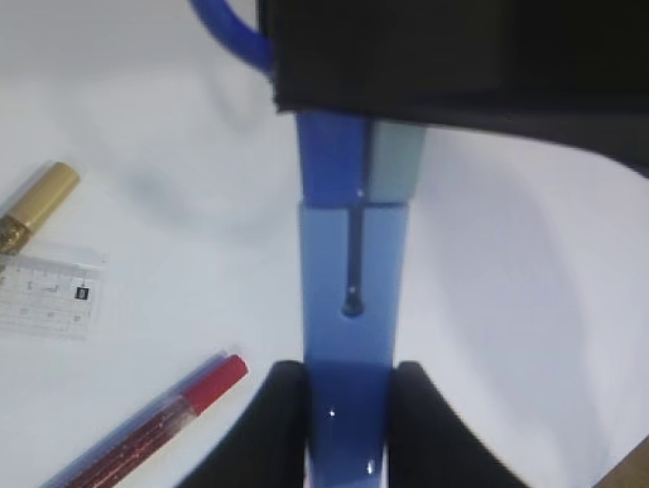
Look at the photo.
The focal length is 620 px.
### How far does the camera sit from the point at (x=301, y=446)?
4 in

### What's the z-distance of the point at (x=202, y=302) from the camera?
12 in

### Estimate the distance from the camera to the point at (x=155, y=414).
11 in

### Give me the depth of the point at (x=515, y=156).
18 in

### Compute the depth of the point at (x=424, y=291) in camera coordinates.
15 in

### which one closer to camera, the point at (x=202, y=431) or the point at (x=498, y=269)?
The point at (x=202, y=431)

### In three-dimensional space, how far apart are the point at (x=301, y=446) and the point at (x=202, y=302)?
8 in

